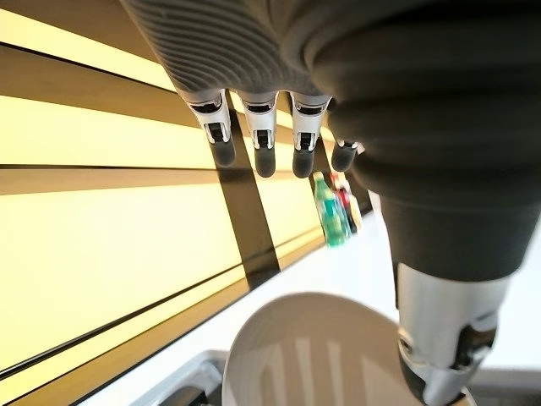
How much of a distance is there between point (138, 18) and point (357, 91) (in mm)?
58

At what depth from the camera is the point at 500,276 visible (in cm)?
6.2

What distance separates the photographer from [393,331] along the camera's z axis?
0.691ft

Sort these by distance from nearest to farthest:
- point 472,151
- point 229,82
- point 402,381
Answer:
point 472,151 → point 229,82 → point 402,381

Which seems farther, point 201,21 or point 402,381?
point 402,381

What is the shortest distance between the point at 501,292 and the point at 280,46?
0.270 ft

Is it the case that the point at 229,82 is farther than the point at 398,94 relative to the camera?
Yes

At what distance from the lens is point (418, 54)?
0.157ft

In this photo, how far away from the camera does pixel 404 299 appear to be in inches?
3.09

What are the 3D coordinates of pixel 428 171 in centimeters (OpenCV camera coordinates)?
(3.3, -1.0, 5.7)

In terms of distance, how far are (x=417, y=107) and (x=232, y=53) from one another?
0.052m

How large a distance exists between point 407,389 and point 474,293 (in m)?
0.195

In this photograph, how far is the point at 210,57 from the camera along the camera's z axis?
77mm

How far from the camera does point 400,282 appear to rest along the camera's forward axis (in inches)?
3.06

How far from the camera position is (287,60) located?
0.067m

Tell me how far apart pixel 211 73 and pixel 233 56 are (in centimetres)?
1.2

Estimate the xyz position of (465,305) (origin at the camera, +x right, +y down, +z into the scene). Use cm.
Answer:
(4.8, 2.2, 6.7)

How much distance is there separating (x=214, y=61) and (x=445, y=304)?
93mm

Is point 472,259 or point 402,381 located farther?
point 402,381

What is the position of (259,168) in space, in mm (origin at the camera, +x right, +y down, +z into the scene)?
(-12, -37, 198)

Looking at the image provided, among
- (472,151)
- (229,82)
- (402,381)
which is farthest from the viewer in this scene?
(402,381)

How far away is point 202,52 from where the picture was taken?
0.076 metres

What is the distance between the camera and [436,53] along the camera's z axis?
0.047 metres
